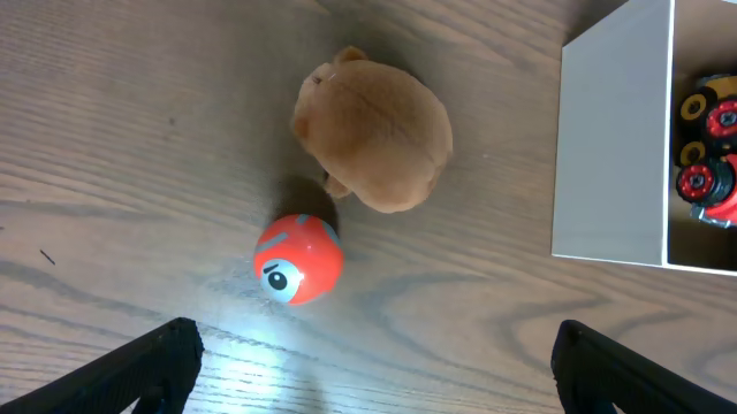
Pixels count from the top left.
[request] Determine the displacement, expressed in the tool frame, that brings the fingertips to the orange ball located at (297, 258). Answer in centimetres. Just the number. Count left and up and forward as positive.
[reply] 4.3, -5.3, 11.6
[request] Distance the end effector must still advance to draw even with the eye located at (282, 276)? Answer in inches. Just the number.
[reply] 4.4
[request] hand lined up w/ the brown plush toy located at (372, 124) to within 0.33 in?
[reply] no
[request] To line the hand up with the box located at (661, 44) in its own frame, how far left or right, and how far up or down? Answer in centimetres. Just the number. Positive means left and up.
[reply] -17.9, 6.2
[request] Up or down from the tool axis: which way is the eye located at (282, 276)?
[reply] down
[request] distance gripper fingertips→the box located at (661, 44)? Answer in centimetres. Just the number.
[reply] 26.0
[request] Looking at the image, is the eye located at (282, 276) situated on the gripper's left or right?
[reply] left
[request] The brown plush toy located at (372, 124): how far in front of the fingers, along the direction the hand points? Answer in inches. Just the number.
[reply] 5.7
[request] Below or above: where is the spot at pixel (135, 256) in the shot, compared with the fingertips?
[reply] above
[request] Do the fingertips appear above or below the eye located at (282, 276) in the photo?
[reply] below
